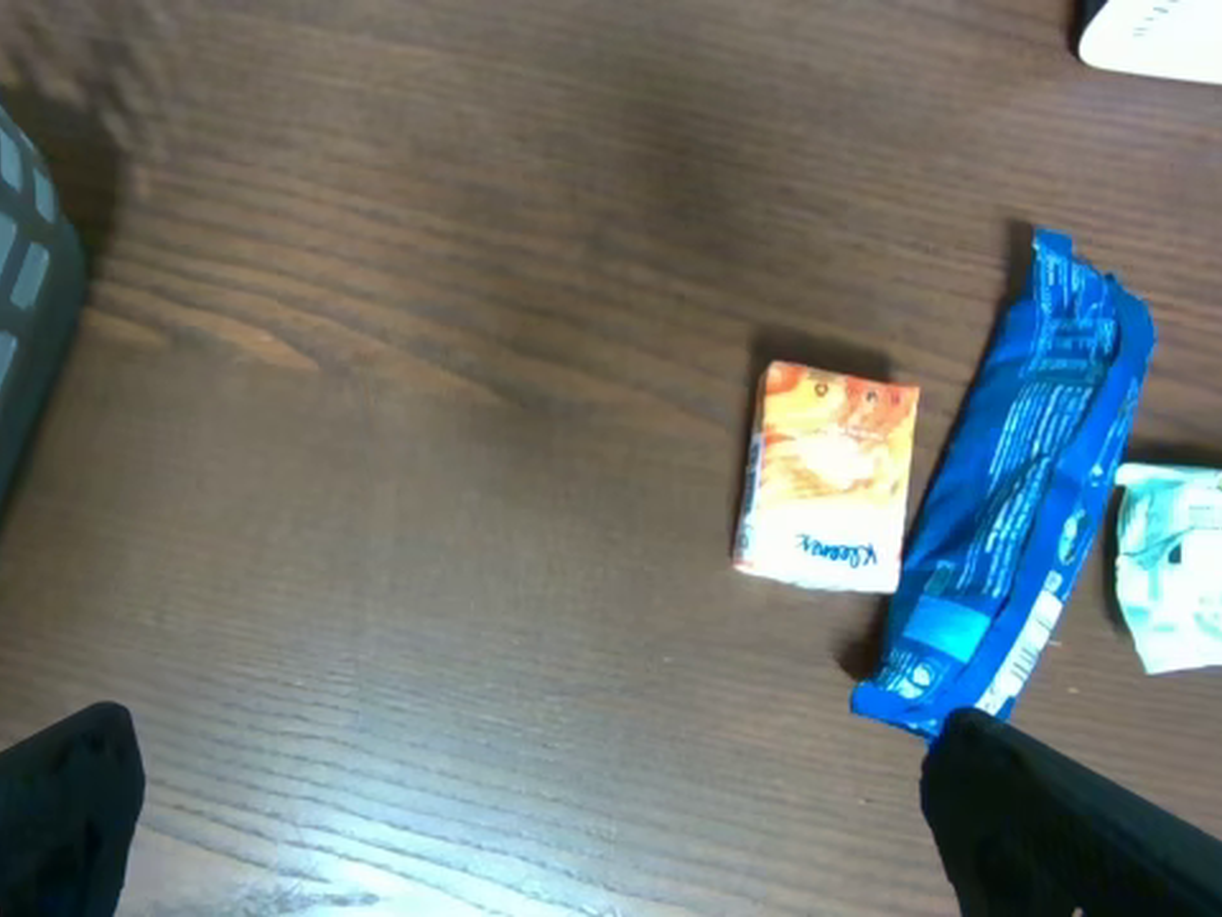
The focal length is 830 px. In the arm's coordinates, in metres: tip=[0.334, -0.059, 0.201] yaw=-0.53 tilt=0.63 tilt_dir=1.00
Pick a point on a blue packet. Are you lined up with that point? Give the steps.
Blue packet: pixel (1017, 497)
Spot straight below the gripper: (505, 649)
Gap right in the picture ≈ 0.177 m
Gap up in the picture ≈ 0.055 m
Picture right, in the arm's axes = (cos(yaw), sin(yaw)) = (cos(-0.53), sin(-0.53)) = (0.863, -0.506)
Picture up, in the arm's axes = (-sin(yaw), cos(yaw)) = (0.506, 0.863)
Move = gap right * picture right + gap up * picture up = 0.177 * (0.863, -0.506) + 0.055 * (0.506, 0.863) = (0.181, -0.042) m
Goal = tip + move = (0.334, -0.059) + (0.181, -0.042) = (0.515, -0.101) m
Distance to move = sqrt(0.181^2 + (-0.042)^2) = 0.186 m
Lined up (within 0.02 m)? 0.186 >= 0.02, so no
